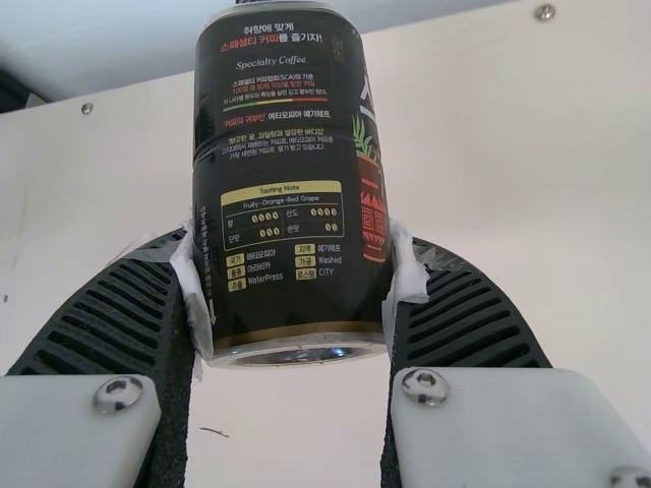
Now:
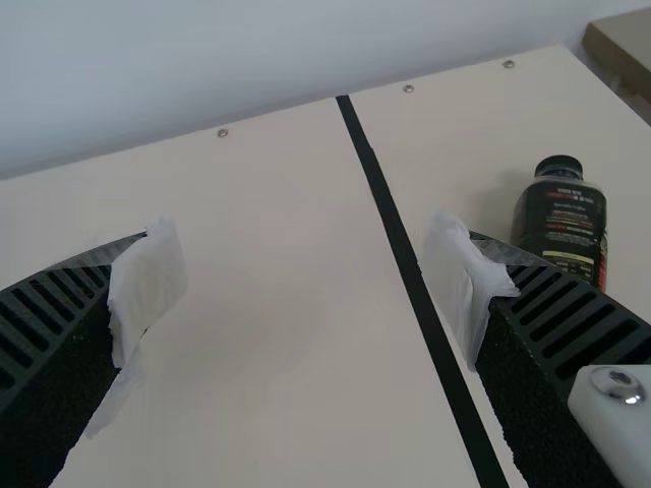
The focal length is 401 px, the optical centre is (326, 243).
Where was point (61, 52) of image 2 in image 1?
out of view
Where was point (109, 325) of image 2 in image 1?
on the gripper
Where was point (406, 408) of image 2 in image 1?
out of view
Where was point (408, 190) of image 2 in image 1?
out of view
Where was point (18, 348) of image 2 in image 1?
on the gripper
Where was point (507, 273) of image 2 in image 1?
on the gripper
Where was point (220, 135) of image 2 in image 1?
[542, 17]
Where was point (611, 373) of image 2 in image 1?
on the gripper
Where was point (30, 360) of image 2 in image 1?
on the gripper
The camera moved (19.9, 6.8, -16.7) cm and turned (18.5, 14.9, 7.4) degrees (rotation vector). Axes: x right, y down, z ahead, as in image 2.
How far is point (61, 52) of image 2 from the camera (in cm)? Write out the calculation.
Same point in image 1: out of view, so can't triangulate
Depth ≈ 48.0 cm
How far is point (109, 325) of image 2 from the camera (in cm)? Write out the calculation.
Same point in image 1: it moves with the camera, so can't triangulate
Depth ≈ 8.6 cm
